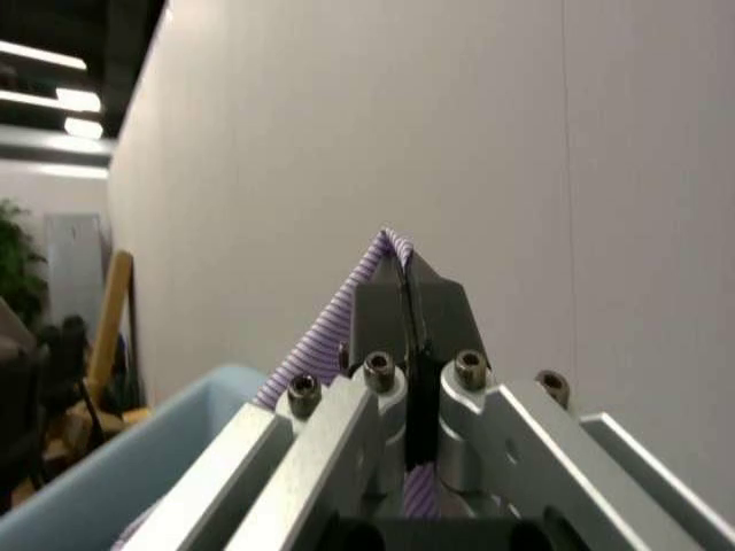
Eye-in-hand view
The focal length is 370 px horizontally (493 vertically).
Please give distance of the point at 573,374 from the point at 681,457. (Unit: cm) Just the number.
10.1
How far away does the point at 681,457 sit from the point where this was shot, in cm? Just the number.
33.9
what is distance of the point at 601,401 to the camera
(Unit: cm) Just the number.
38.4
Where along the depth axis is the point at 573,374, counting from the camera, in cm? Just the number.
40.3
